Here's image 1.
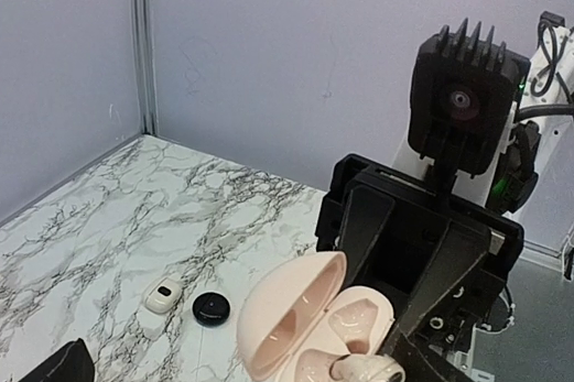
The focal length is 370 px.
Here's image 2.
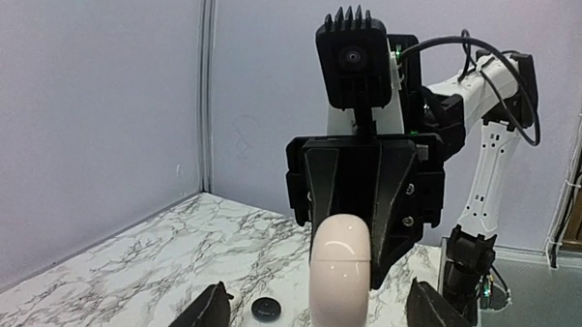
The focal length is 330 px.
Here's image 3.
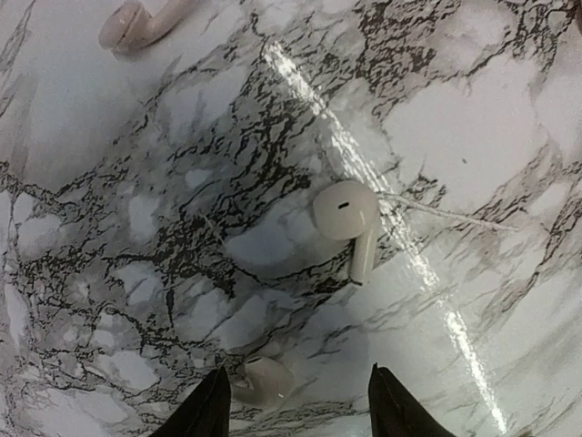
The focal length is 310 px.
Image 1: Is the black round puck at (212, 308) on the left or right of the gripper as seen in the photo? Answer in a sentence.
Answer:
Relative to the gripper, the black round puck at (212, 308) is on the left.
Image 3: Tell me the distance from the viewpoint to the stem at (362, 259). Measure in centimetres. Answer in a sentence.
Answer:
The camera is separated from the stem at (362, 259) by 8.7 cm.
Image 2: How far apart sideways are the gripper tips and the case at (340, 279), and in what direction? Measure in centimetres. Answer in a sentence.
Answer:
Centering the tool tip on the case at (340, 279) calls for a sideways translation of 0.7 cm to the right.
